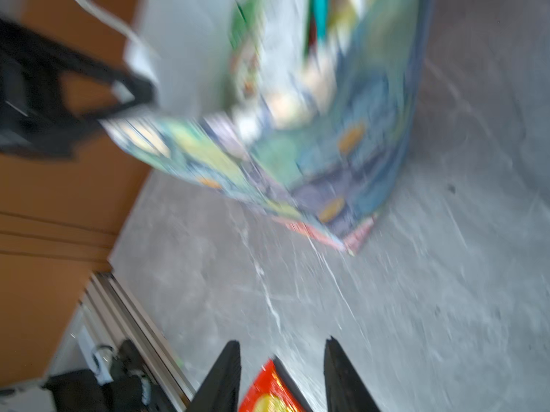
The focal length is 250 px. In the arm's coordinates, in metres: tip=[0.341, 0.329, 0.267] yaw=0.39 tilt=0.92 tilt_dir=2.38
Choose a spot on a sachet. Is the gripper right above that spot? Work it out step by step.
Sachet: at (272, 409)
Where the gripper would land: (379, 324)
Offset right in the image ≈ -0.139 m
Offset up in the image ≈ -0.098 m
Image right, in the arm's axes = (cos(yaw), sin(yaw)) = (cos(0.39), sin(0.39)) = (0.925, 0.380)
Image up, in the arm's axes = (-sin(yaw), cos(yaw)) = (-0.380, 0.925)
Move = offset right · image right + offset up · image up = -0.139 · (0.925, 0.380) + (-0.098) · (-0.380, 0.925) = (-0.091, -0.143) m
New position = tip + move = (0.341, 0.329) + (-0.091, -0.143) = (0.250, 0.186) m
Distance to move = √((-0.091)² + (-0.143)²) = 0.169 m
Lined up (within 0.02 m)? 0.169 ≥ 0.02, so no
